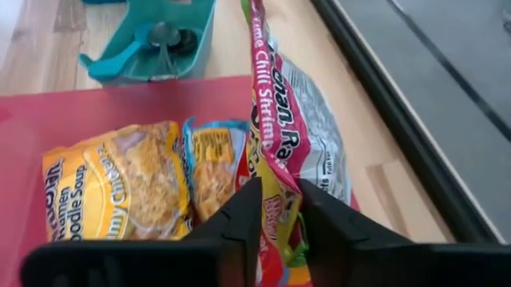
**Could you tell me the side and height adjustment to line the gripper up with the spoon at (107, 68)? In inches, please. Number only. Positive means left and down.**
(5.1, -1.6)

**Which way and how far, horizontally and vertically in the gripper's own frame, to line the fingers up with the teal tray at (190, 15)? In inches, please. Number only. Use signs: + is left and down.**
(3.7, -3.7)

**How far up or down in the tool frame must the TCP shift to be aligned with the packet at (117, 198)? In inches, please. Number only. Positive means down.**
1.7

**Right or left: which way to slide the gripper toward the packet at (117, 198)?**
left

